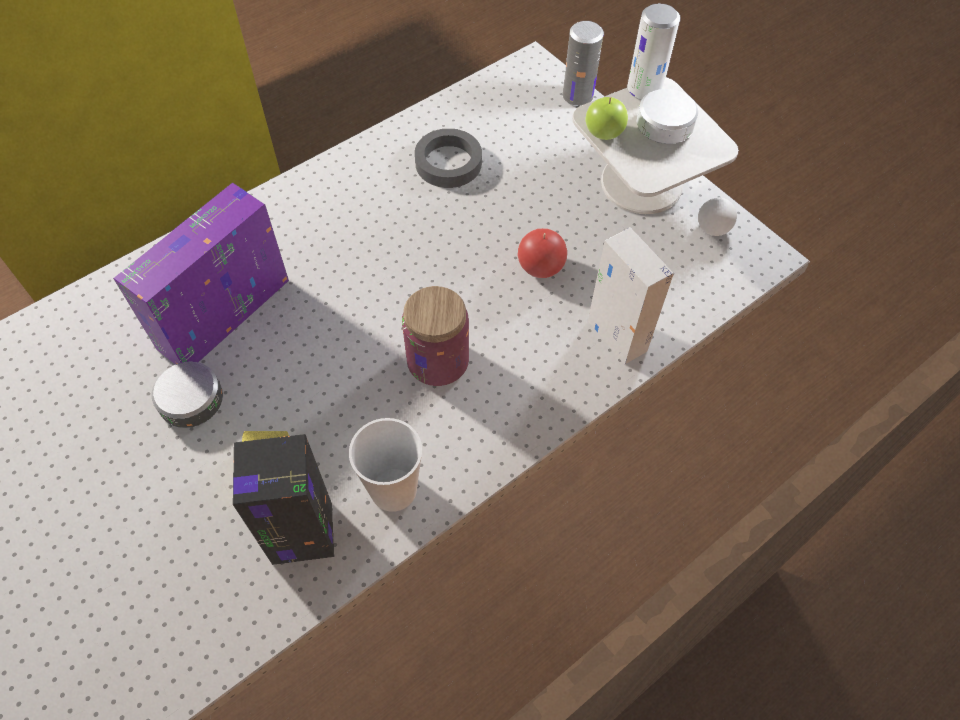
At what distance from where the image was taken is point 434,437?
108.6 cm

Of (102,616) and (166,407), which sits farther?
(166,407)

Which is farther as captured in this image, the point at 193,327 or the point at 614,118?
the point at 614,118

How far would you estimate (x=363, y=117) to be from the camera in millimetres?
2603

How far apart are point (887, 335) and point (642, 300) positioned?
1465 millimetres

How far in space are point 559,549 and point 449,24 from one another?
6.129ft

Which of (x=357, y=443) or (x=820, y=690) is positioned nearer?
(x=357, y=443)

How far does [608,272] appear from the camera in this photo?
1.061m

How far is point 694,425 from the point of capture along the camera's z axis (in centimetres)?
204.9

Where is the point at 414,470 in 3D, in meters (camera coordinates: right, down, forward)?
(-0.074, 0.125, 0.938)

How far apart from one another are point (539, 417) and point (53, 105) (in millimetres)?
1395

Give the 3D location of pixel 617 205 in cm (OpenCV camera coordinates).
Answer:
(21.4, -24.0, 129.3)

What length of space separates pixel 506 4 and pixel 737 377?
1.607 meters

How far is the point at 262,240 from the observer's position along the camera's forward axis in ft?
3.646

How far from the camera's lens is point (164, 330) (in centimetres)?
104.6

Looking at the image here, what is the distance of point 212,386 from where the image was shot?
42.61 inches

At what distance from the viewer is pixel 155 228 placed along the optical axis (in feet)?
7.365
